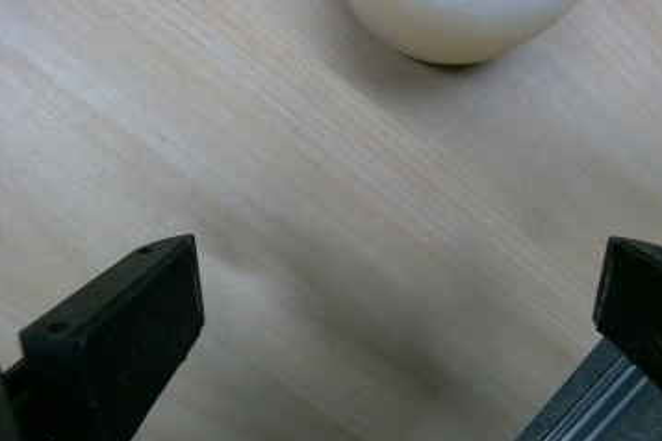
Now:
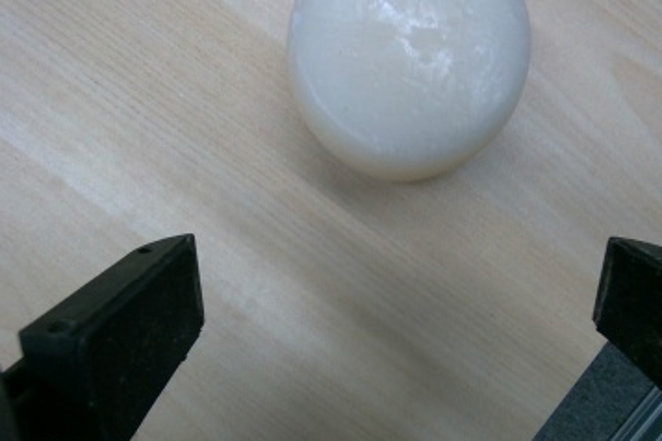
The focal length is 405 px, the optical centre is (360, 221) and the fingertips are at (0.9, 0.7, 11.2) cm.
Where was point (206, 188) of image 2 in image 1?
[209, 73]
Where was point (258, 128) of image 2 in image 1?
[276, 2]
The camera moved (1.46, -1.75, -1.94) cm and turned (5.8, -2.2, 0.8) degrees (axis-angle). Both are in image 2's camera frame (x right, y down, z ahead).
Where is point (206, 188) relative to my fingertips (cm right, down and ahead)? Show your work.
Match in image 1: (209, 73)
Lens distortion: small
Without the rotation = (209, 73) rotated by (-5.8, 2.2, -0.8) degrees = (229, 121)
Disparity in y = 121 - 188 = -67 px
Pixels from centre = 121 - 221 = -100 px
Depth = (focal length * move down - pixels from centre * move ahead) / disparity = (405 * (-1.75) - (-100) * (-1.94)) / (-67) = (-708.75 - 194) / (-67) = -902.75 / (-67) = 13.5 cm
Right of the camera = (x - centre x) * depth / focal length = (206 - 360) * 13.5 / 405 = -5.1 cm
Down from the camera = (y - centre y) * depth / focal length = (188 - 221) * 13.5 / 405 = -1.1 cm
From the fingertips = (right, down, depth) - fingertips = (-5.1, -1.1, 13.5) - (0.9, 0.7, 11.2) = (-6.0, -1.8, 2.3) cm
Is that point where the fingertips would close? no
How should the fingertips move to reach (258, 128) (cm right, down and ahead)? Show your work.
Match in image 1: (276, 2)
Lens distortion: small
Without the rotation = (276, 2) rotated by (-5.8, 2.2, -0.8) degrees = (293, 55)
Disparity in y = 55 - 128 = -73 px
Pixels from centre = 55 - 221 = -166 px
Depth = (focal length * move down - pixels from centre * move ahead) / disparity = (405 * (-1.75) - (-166) * (-1.94)) / (-73) = (-708.75 - 322.04) / (-73) = -1030.79 / (-73) = 14.1 cm
Right of the camera = (x - centre x) * depth / focal length = (258 - 360) * 14.1 / 405 = -3.6 cm
Down from the camera = (y - centre y) * depth / focal length = (128 - 221) * 14.1 / 405 = -3.2 cm
From the fingertips = (right, down, depth) - fingertips = (-3.6, -3.2, 14.1) - (0.9, 0.7, 11.2) = (-4.5, -3.9, 2.9) cm
Is that point where the fingertips would close? no
